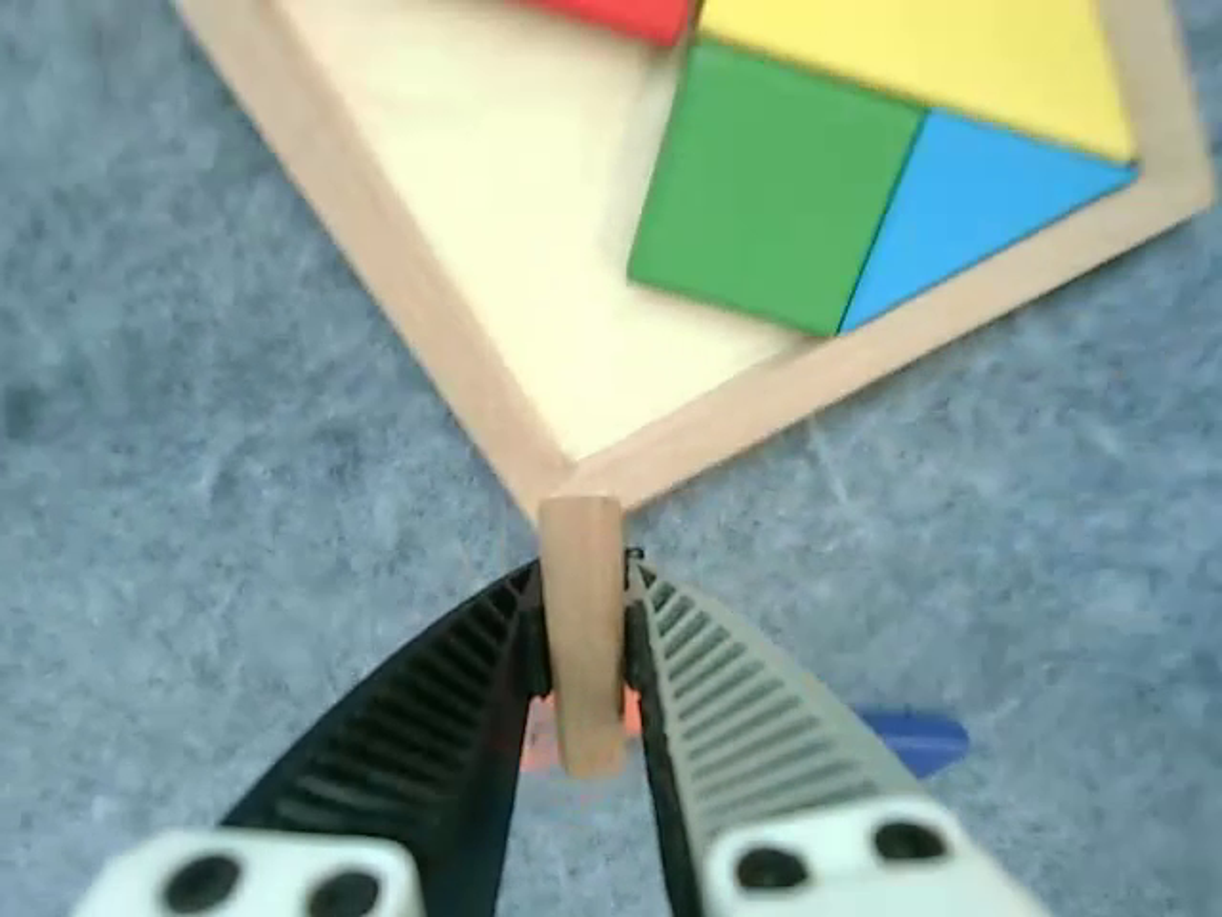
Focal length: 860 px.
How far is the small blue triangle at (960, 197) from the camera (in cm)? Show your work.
True size ≈ 2.2 cm
Edge pixels: (922, 125), (990, 254)
Size in pixels = √((990 − 922)² + (254 − 125)²) = 146 px
Depth = focal length × true size ÷ size in pixels = 860 × 2.2 ÷ 146 = 13.0 cm
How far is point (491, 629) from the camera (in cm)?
11.5
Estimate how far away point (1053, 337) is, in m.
0.148
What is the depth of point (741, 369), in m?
0.150
